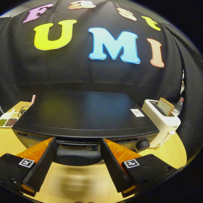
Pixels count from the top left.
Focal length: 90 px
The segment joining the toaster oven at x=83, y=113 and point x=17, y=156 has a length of 6.5 inches.
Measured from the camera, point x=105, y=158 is 4.0 inches away.
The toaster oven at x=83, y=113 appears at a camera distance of 7.8 inches.
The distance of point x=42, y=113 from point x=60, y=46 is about 20.2 inches.
